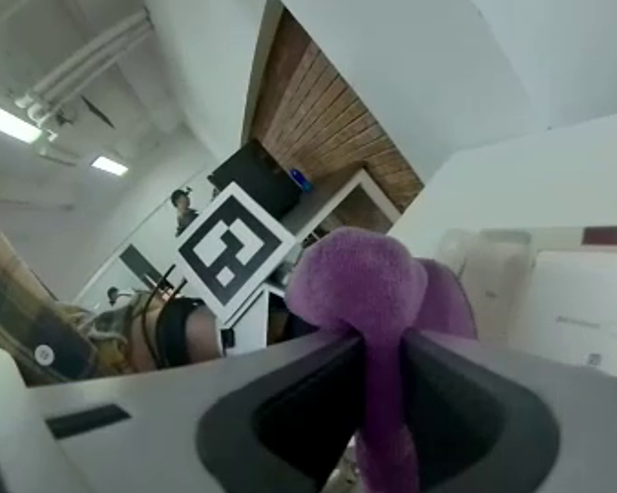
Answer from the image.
- How far back from the lens is the surface at <250, 132> in inches?
- 97.7 in
- What distance separates the surface at <364, 265> from the camera in inches?
- 4.4 in
- Camera distance of the surface at <384, 125> in inches?
- 25.4 in
- Depth-wise, how much farther is the surface at <199, 44> than the surface at <424, 433> in inches?
- 51.2 in
- What's the depth of the surface at <444, 179> in this frame in inches?
- 18.2 in
- I want to know how far the surface at <199, 44> is from the surface at <283, 163>. [inches]
- 49.0 in
- camera to the surface at <283, 163> distance pls
[inches]
- 97.2 in
